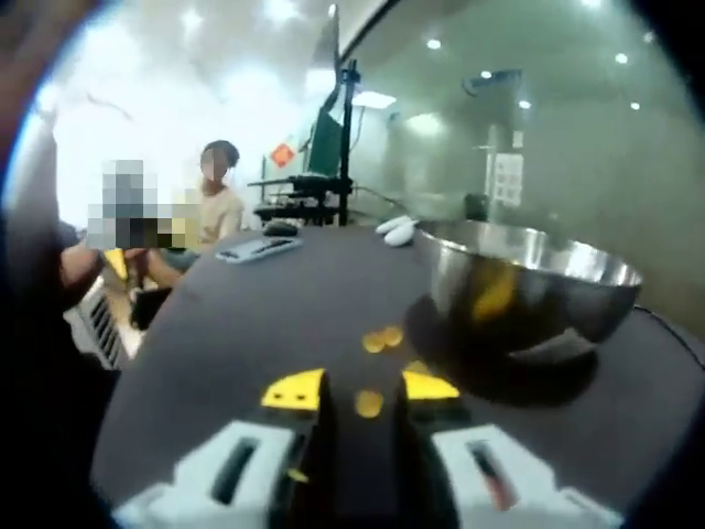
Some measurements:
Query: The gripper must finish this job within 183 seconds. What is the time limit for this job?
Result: 183 seconds.
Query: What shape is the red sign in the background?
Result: A diamond shape.
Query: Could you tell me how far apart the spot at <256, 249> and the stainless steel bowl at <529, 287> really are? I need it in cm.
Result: around 41.8 centimeters
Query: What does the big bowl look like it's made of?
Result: It looks like it's made of shiny metal.
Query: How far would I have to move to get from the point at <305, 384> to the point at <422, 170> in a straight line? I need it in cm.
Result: around 93.3 centimeters
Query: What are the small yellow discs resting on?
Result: They are resting on the dark table.
